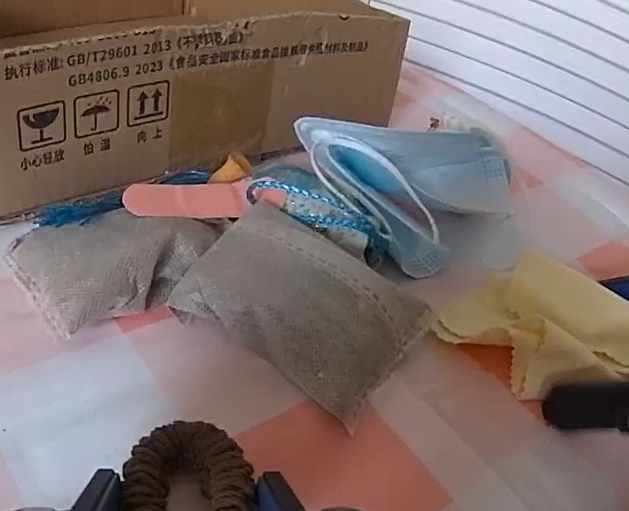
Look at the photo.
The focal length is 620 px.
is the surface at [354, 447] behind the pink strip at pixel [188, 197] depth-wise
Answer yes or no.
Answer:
No.
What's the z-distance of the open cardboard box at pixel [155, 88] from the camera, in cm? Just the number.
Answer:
25.3
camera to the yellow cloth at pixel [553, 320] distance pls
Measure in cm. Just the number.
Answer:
24.5
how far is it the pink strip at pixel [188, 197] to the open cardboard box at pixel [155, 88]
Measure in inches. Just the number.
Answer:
2.0
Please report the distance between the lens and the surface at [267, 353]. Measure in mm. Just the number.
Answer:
199
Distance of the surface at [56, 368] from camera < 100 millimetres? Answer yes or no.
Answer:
No.
